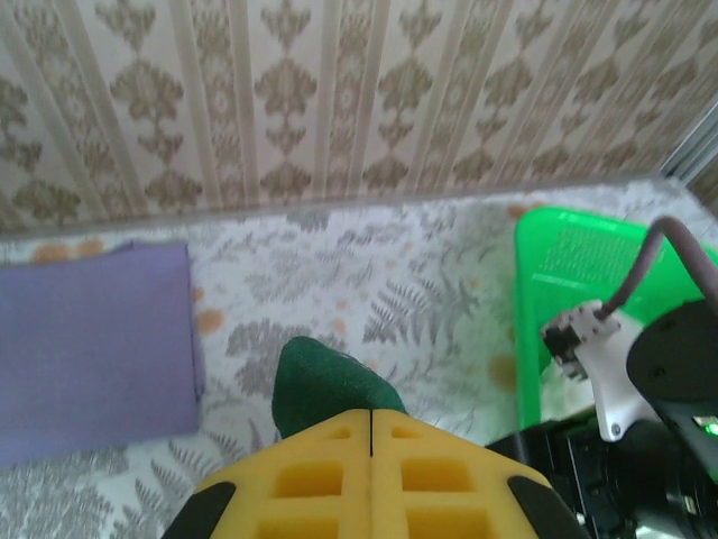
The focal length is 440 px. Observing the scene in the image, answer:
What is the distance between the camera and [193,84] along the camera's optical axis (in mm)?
449

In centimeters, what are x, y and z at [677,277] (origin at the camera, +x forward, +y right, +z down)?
(52.7, 38.3, 0.9)

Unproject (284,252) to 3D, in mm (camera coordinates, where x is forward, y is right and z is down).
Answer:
(546, -98, -23)

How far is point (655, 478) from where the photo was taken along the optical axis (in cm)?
21.7

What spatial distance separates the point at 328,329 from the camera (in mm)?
490

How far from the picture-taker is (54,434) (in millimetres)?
367

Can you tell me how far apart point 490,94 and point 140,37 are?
40.5cm

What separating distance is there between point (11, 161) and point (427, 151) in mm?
491

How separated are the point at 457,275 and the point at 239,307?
0.889 ft

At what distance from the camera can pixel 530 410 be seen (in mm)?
382

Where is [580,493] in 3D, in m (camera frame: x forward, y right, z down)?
(0.233, 0.117, 0.120)

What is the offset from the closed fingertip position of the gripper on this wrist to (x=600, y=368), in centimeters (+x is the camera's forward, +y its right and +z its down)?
(15.2, 13.3, 2.2)

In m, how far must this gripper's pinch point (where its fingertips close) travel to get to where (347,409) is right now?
0.007

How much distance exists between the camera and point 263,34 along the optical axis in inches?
16.85

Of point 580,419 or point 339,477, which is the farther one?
point 580,419

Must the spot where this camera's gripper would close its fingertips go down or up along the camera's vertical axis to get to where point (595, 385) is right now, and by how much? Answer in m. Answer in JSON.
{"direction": "down", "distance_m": 0.031}

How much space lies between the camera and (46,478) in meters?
0.367

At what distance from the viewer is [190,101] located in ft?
1.519

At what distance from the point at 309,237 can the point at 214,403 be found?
0.235m

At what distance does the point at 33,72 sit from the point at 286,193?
0.295 metres

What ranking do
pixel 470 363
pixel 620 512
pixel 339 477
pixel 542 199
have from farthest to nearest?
pixel 542 199 → pixel 470 363 → pixel 620 512 → pixel 339 477

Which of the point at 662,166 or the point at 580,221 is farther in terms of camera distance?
the point at 662,166

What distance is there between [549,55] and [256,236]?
42.9 centimetres

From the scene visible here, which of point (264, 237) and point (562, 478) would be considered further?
point (264, 237)

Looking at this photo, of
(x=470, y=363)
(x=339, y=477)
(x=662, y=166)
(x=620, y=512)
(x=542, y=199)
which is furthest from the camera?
(x=662, y=166)

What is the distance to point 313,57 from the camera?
0.460m

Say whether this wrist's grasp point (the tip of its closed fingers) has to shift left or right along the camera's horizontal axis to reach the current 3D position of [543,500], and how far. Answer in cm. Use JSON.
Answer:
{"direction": "right", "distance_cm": 2.2}
